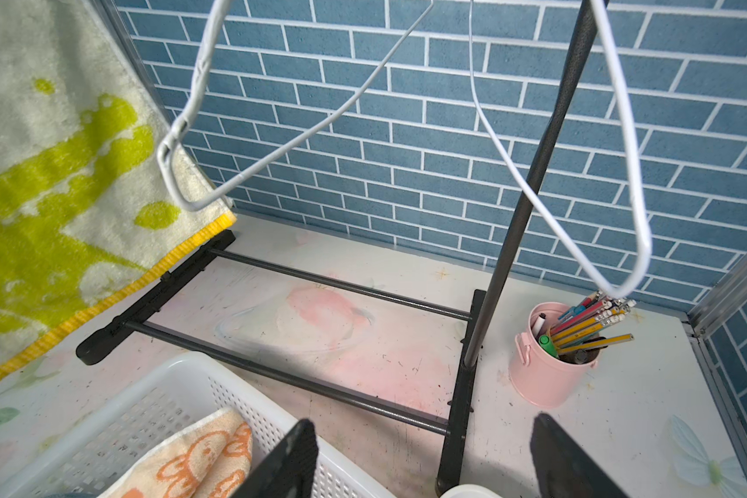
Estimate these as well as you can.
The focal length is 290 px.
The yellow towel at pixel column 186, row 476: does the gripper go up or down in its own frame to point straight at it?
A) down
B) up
A
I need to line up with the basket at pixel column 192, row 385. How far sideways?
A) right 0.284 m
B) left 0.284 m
B
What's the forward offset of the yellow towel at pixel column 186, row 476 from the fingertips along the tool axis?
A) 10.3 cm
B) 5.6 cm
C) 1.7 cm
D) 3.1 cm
A
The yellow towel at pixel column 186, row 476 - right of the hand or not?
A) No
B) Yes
A
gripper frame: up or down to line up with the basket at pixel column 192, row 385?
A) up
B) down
B
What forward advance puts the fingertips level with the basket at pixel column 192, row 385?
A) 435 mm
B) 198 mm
B
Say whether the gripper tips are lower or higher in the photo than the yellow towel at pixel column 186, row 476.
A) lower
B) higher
B
